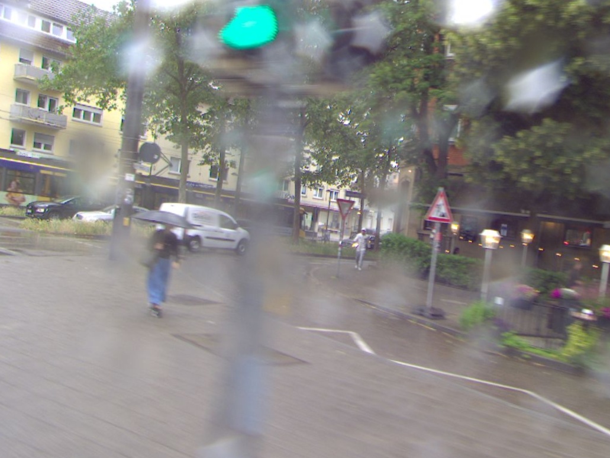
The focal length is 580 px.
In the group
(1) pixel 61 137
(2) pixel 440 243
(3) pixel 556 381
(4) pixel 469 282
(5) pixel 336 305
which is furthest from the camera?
(1) pixel 61 137

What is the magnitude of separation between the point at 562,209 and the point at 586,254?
2.61 m

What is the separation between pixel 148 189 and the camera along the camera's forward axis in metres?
39.8

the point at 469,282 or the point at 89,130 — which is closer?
the point at 469,282

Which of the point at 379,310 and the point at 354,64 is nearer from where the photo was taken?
the point at 354,64

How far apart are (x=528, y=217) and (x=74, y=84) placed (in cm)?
1959

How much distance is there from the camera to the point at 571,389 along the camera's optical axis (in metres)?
8.30

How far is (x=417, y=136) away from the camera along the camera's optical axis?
20951 millimetres

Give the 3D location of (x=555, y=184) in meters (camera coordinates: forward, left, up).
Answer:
(13.59, -5.96, 1.01)

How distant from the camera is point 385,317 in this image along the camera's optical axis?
1369 cm

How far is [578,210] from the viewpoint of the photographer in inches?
787

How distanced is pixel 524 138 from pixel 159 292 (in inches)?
359

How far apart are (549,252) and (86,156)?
37.7 metres

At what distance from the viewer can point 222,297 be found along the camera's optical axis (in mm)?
12249

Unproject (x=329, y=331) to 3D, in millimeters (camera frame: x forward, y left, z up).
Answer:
(9958, -445, -1698)

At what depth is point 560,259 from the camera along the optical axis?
2207cm

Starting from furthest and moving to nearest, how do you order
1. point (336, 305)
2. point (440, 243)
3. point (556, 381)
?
point (440, 243)
point (336, 305)
point (556, 381)

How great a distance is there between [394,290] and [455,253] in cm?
450

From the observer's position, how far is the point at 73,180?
35954 millimetres

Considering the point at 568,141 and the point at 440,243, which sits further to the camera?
the point at 440,243

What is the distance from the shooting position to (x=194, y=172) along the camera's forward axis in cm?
5489

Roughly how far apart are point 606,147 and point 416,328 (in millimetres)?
5926

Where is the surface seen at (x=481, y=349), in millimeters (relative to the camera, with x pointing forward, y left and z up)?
(11378, -3526, -2323)
